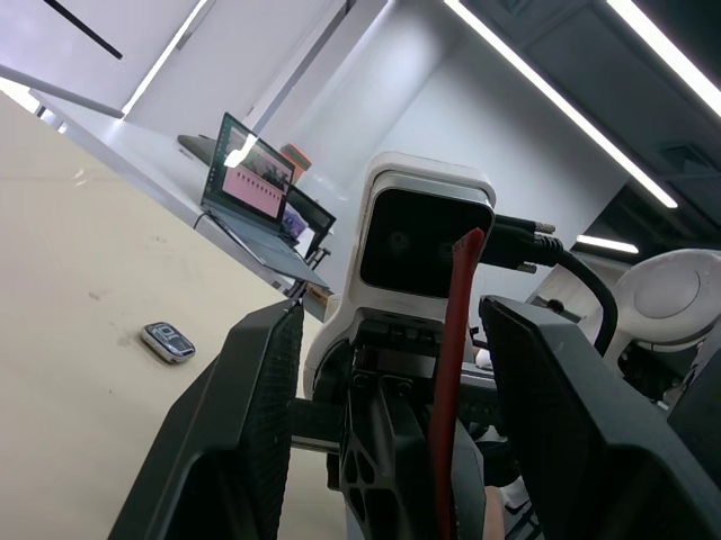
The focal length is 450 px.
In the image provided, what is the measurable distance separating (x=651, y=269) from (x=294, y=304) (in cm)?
26.1

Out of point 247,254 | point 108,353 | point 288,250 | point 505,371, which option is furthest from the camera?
point 288,250

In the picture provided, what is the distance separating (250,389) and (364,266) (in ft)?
0.320

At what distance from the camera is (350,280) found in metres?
0.161

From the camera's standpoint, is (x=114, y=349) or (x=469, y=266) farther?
(x=114, y=349)

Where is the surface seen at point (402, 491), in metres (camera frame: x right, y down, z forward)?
(0.008, 0.041, 0.082)

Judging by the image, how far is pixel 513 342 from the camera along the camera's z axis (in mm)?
82

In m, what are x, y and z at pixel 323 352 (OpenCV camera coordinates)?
(-0.013, 0.032, 0.170)

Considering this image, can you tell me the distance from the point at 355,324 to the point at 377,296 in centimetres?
1.3

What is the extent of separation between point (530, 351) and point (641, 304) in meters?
0.234

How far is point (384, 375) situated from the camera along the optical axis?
0.478 ft

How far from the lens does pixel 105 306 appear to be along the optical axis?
0.344 metres

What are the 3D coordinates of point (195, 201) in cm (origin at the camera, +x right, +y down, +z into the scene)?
(-38.1, -15.9, 103.6)

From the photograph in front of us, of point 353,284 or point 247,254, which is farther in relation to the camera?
point 247,254

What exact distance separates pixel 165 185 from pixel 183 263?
20.86 inches

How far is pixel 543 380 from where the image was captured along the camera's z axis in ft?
0.226

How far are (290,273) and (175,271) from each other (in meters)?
0.537

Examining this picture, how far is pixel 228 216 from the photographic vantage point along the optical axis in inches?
42.14

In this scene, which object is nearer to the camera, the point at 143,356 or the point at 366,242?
the point at 366,242

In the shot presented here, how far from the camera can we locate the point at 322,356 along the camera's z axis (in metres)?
0.170

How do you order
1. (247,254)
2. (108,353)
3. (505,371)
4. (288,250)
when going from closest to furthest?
(505,371), (108,353), (247,254), (288,250)

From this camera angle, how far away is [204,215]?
98.1 cm

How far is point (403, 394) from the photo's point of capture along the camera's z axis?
0.442ft
